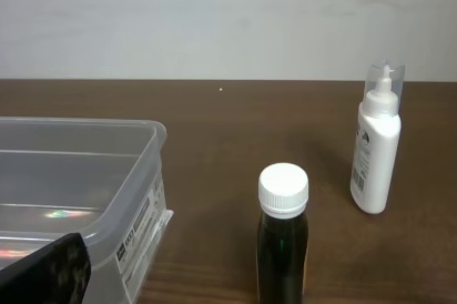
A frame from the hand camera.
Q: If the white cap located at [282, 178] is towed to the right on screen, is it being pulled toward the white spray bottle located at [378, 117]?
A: yes
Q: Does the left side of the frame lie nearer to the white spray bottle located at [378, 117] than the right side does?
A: no
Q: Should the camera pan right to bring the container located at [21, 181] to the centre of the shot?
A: no
